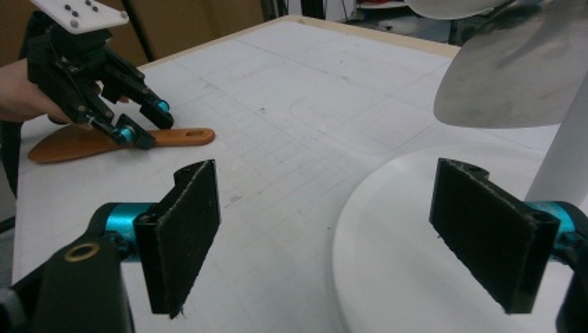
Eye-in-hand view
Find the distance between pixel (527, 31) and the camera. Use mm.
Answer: 137 mm
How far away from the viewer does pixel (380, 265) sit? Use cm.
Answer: 17.2 cm
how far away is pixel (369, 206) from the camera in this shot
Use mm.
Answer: 207 mm
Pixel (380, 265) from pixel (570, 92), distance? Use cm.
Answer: 13.2 cm
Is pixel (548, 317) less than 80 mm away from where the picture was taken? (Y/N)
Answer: N
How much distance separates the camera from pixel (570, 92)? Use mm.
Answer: 150 mm
